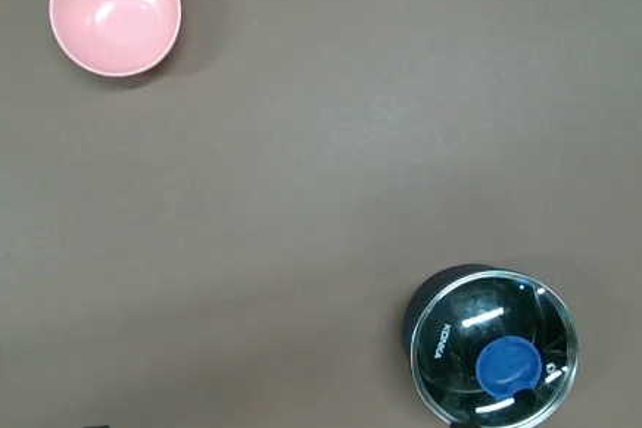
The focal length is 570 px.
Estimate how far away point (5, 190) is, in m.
0.651
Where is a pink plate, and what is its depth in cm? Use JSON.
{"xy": [115, 8], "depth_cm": 61.9}
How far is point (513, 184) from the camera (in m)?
0.649
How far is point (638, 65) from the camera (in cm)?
64.0
